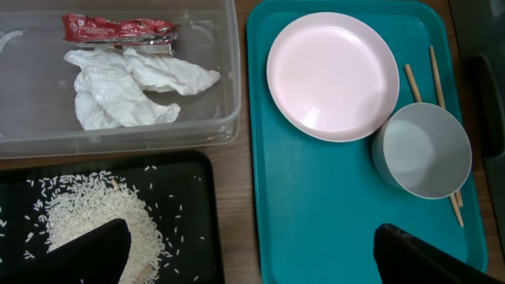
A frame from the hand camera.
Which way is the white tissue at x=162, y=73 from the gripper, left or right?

Left.

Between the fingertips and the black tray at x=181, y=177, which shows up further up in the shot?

The black tray at x=181, y=177.

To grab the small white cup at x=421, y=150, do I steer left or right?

Right.

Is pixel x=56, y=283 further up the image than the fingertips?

No.

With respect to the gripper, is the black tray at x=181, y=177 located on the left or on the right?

Left.

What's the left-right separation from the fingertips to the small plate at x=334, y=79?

11.6 cm to the right.

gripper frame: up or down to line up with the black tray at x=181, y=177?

Down.

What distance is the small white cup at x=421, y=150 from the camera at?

36.2 cm.

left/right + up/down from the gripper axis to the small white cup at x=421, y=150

24.0 cm to the right / 9.7 cm down.

